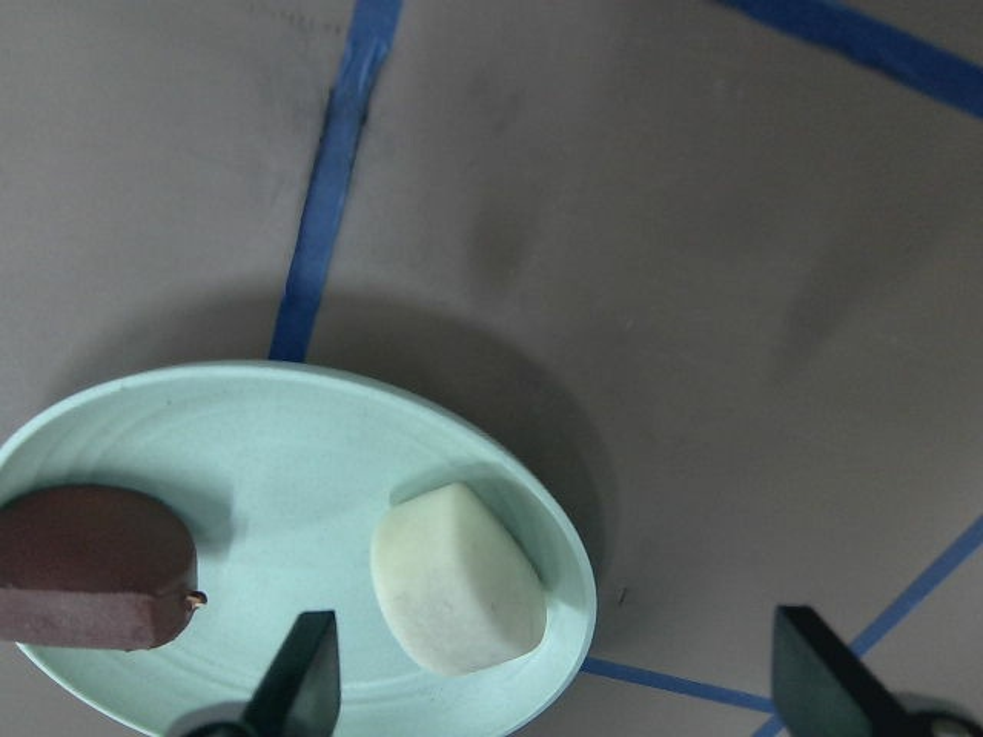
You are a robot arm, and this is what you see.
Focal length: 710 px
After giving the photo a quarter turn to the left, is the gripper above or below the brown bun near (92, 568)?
Above.
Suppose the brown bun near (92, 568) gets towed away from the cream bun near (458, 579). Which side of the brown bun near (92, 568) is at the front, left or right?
Left.
